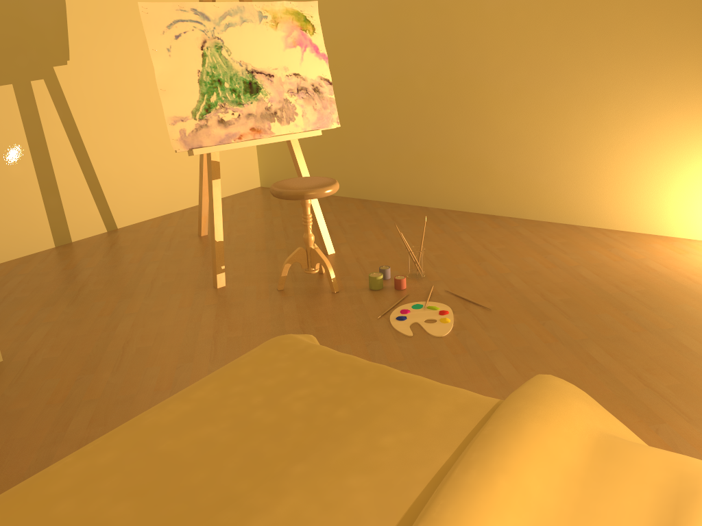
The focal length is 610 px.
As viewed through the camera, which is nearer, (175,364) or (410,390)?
(410,390)

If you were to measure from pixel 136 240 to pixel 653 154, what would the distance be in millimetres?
3362

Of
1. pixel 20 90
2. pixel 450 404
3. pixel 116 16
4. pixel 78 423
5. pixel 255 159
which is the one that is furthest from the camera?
pixel 255 159

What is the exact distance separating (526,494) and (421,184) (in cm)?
371

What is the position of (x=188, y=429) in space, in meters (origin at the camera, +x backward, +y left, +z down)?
(-1.32, 0.35, 0.36)

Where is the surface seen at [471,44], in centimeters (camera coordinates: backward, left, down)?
(-405, -80, -146)

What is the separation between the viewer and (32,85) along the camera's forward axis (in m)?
3.87

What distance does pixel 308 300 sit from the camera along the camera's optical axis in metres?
3.05

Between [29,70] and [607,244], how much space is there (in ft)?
12.2

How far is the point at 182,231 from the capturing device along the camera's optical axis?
435cm

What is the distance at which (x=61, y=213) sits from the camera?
4150 millimetres

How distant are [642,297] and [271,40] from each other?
2326 millimetres

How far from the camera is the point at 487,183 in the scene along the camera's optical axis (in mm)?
4285

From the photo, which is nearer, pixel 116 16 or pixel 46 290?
pixel 46 290

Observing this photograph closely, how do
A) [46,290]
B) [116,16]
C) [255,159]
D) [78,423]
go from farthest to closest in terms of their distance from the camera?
[255,159] → [116,16] → [46,290] → [78,423]

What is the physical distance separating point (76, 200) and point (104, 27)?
1.21 metres

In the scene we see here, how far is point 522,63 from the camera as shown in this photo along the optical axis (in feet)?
12.7

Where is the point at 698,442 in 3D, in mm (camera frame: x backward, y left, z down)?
(-1845, -1056, 546)

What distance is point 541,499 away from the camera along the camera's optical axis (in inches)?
41.3

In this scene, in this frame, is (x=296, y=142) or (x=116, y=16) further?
(x=116, y=16)

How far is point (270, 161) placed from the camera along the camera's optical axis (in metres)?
5.47

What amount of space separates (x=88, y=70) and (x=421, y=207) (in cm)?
254

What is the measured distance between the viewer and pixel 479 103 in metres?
4.13
